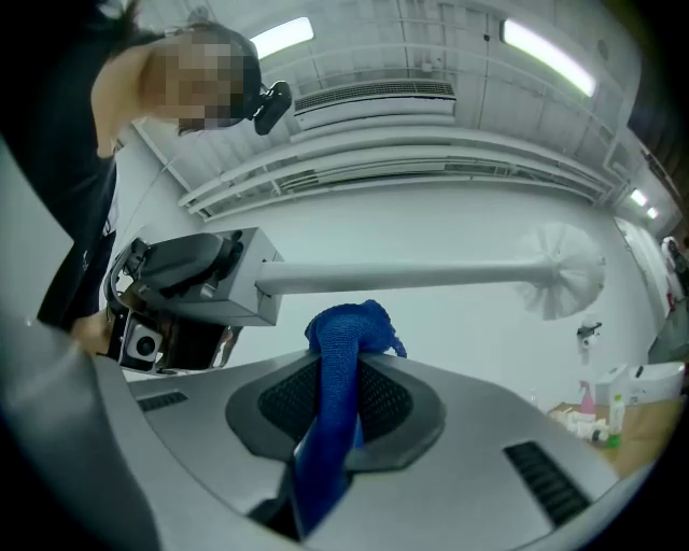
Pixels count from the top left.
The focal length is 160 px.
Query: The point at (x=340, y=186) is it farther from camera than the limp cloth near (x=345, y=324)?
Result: yes
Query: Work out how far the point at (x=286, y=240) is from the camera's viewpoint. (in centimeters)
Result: 135.3
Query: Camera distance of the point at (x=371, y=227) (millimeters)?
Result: 1213
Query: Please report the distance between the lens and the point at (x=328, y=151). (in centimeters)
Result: 121.8
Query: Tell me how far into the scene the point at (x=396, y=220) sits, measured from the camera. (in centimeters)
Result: 120.0
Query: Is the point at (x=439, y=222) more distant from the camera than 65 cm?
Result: yes
